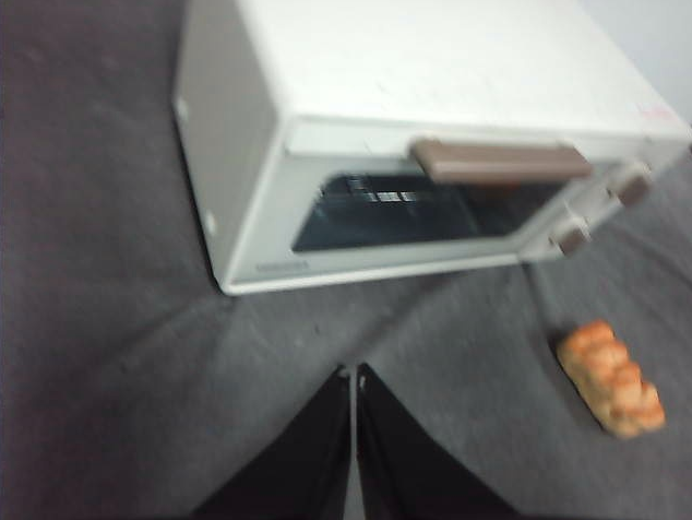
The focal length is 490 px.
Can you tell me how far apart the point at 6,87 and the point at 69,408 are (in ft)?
0.97

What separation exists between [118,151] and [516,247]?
378mm

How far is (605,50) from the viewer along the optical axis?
428mm

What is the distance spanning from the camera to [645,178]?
1.342 feet

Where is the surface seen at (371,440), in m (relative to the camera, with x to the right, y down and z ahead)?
(0.005, 0.032, 0.087)

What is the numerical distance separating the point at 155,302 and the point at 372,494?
0.31 meters

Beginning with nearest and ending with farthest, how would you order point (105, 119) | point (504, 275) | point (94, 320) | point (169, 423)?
point (169, 423) → point (94, 320) → point (105, 119) → point (504, 275)

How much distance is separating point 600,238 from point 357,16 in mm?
478

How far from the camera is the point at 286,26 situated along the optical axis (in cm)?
26.9

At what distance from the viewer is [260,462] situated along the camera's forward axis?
0.263 ft

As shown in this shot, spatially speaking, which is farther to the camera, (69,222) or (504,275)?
(504,275)

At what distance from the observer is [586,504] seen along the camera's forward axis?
402mm

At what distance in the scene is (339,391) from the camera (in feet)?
0.34

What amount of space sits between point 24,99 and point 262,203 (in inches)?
11.43

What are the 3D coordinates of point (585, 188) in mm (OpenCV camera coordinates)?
(202, -60, 417)

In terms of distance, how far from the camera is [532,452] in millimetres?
412

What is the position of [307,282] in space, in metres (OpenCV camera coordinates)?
(-0.031, 0.018, 0.392)

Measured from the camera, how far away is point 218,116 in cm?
32.4

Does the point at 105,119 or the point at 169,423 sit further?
the point at 105,119

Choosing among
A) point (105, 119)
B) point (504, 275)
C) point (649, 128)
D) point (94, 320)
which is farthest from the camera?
point (504, 275)

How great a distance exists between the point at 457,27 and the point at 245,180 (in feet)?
0.62

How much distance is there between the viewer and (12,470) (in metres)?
0.28

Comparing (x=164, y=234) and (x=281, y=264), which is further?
(x=164, y=234)
